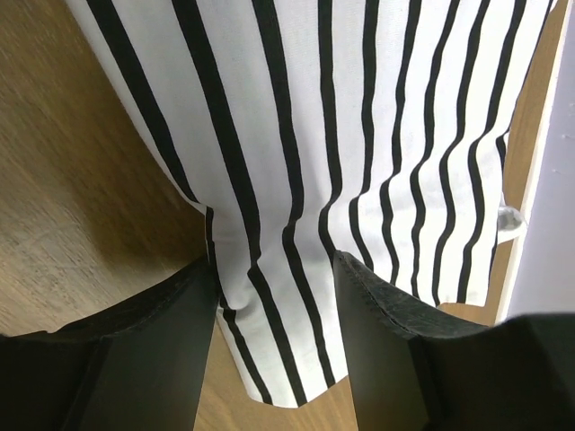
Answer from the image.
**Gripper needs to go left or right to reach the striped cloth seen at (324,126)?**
right

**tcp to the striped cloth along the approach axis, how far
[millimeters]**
27 millimetres

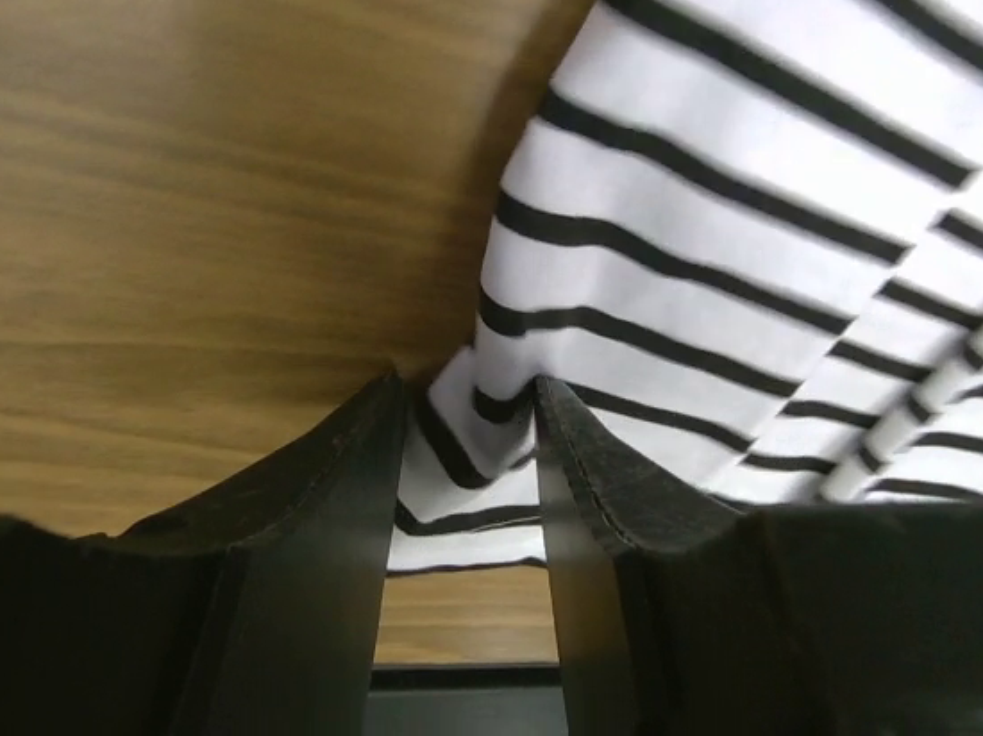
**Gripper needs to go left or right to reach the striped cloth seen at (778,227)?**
right

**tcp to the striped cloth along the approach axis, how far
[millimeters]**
15 millimetres

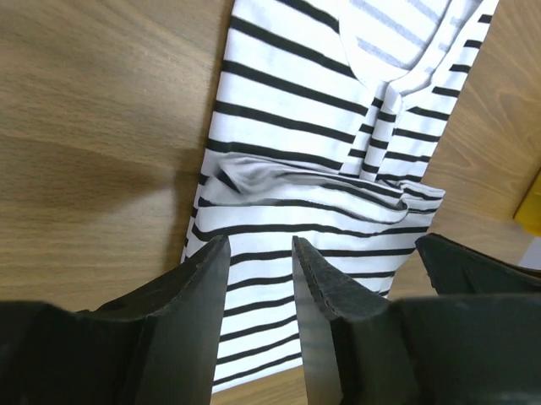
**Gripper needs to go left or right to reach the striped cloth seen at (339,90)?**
right

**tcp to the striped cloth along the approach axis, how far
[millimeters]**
97 millimetres

